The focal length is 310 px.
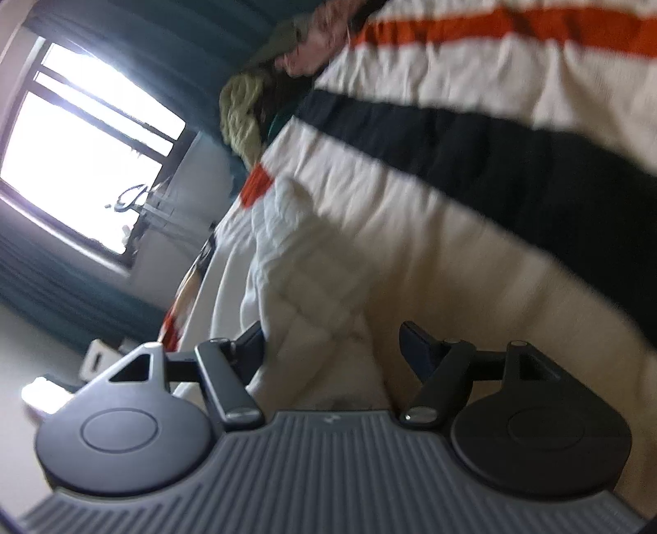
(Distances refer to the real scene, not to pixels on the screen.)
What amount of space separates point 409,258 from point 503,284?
0.07 m

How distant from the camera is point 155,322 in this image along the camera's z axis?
178.8 cm

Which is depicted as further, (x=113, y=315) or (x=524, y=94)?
(x=113, y=315)

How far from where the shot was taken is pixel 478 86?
237 millimetres

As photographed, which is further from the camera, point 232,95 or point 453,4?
point 232,95

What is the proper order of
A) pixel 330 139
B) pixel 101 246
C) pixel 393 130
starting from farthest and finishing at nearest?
pixel 101 246
pixel 330 139
pixel 393 130

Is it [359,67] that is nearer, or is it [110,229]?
[359,67]

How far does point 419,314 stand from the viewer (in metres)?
0.18

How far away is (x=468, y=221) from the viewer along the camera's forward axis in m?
0.18

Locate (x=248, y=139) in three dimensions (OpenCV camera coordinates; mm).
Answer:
(-379, -505, 1221)

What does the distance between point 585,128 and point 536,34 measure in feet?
0.52

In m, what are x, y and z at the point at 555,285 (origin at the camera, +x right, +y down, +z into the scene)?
(0.108, 0.014, 0.122)

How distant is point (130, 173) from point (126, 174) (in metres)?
0.03

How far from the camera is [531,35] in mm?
199

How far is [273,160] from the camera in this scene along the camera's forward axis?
588 millimetres

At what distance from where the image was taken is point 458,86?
0.26m

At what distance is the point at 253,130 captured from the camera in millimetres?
1205

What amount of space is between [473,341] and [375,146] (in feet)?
0.84

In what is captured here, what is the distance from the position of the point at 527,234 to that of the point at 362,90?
403mm

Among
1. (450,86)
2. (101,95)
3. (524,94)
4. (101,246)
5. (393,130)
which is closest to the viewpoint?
(524,94)

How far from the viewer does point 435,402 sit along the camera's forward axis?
0.06m

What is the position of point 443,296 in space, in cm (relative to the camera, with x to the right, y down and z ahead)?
(6.5, 2.4, 17.6)

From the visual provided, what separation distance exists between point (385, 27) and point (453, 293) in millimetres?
551
